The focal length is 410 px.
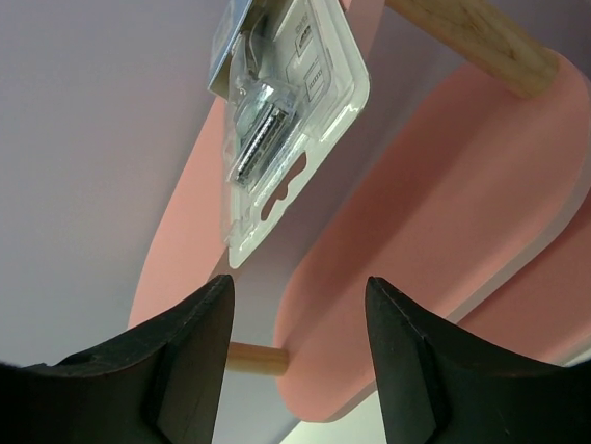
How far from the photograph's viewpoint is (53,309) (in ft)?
1.514

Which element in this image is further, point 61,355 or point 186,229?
point 61,355

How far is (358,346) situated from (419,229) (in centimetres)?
11.3

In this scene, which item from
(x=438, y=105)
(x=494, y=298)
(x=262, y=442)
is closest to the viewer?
(x=438, y=105)

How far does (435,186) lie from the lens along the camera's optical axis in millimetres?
324

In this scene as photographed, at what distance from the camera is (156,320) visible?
9.9 centimetres

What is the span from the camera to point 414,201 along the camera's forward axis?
0.341 metres

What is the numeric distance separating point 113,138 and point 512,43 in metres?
0.312

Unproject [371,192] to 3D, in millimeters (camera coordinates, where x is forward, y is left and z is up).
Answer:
(400, -74, 28)

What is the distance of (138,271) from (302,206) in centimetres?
19.6

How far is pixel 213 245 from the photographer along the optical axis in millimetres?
224

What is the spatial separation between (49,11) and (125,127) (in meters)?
0.096

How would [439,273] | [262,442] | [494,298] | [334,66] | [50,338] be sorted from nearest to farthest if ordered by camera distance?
[334,66] < [439,273] < [494,298] < [50,338] < [262,442]

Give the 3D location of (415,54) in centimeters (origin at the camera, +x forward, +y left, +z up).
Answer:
(36.3, -10.8, 14.9)

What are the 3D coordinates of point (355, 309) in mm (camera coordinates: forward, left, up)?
(368, -55, -79)

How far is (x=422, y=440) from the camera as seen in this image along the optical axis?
7.7cm

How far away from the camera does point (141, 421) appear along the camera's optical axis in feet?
0.223

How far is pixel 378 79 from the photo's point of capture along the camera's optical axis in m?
0.370

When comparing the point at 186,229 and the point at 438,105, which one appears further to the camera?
the point at 438,105

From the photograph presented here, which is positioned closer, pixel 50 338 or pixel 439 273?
pixel 439 273

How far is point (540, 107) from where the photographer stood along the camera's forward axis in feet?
0.852

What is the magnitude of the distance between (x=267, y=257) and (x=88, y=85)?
251 millimetres

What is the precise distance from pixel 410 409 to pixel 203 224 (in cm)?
19.5
